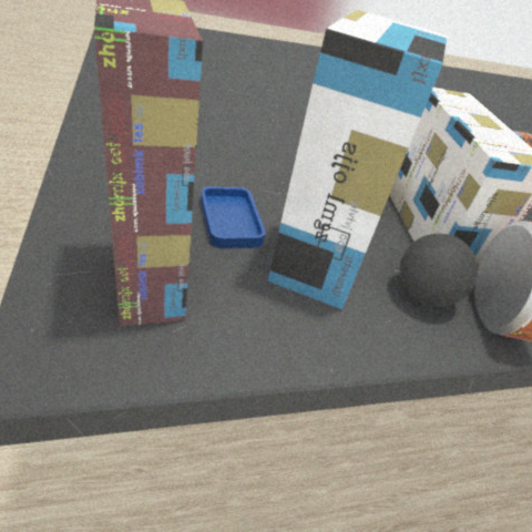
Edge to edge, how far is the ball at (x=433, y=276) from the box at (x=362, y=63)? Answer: Around 3.0 centimeters.
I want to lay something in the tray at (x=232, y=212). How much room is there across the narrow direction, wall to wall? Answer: Around 4.0 centimeters.
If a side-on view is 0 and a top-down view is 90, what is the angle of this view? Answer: Around 41 degrees.
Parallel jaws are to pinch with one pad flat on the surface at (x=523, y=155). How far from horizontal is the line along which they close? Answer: Around 90 degrees.
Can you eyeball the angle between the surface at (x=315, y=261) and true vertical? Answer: Around 0 degrees.
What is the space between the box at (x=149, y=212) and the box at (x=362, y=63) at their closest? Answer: Around 6.5 centimeters.
